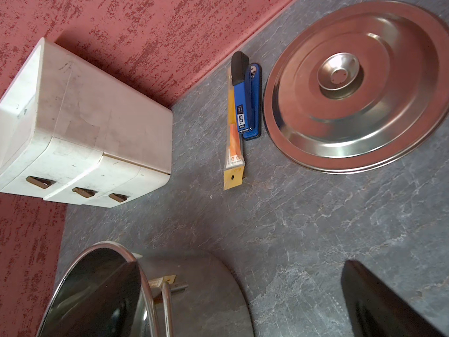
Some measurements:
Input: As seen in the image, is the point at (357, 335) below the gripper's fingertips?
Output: Yes.
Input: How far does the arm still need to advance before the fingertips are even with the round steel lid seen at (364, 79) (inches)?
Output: 9.9 inches.
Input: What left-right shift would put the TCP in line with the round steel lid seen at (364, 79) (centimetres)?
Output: 17.3 centimetres right.
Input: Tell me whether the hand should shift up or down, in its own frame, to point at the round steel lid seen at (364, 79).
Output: Up.
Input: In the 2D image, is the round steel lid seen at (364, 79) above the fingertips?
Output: Yes.
